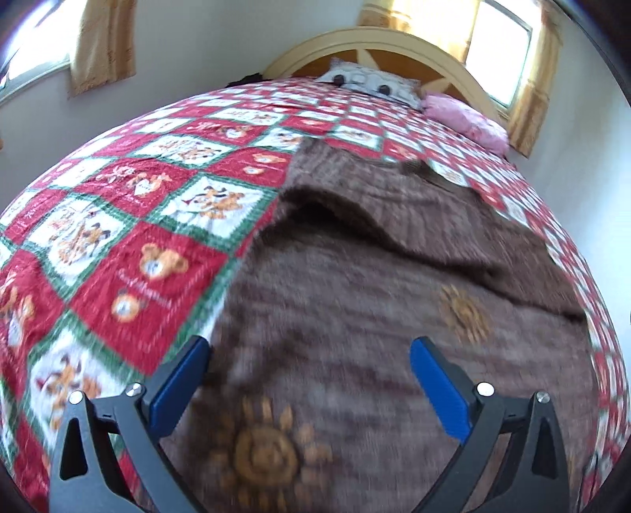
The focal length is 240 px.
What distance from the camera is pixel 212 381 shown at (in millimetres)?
98

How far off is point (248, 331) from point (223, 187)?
0.154 meters

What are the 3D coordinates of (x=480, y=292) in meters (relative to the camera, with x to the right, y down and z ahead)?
(0.153, 0.021, 0.174)

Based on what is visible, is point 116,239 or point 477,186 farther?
point 477,186

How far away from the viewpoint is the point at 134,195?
185mm

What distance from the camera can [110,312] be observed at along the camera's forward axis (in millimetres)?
110

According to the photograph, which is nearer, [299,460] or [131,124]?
[299,460]

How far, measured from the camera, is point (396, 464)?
8.4 cm

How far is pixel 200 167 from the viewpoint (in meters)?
0.235

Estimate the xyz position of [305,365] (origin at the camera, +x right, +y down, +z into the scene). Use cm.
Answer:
(-0.1, 4.8, 11.4)

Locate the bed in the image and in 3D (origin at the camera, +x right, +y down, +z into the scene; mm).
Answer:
[118,237], at (-153, -26, 149)

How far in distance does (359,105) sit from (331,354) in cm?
86.6

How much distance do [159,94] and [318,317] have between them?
1704 millimetres

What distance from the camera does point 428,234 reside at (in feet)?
0.684

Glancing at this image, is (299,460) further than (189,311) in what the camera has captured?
No

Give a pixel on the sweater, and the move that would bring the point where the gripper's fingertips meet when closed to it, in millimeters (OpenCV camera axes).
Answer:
(355, 296), offset (30, -18, 18)

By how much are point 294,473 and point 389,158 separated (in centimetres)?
39.8

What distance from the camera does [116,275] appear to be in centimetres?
12.7

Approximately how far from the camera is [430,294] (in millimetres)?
161
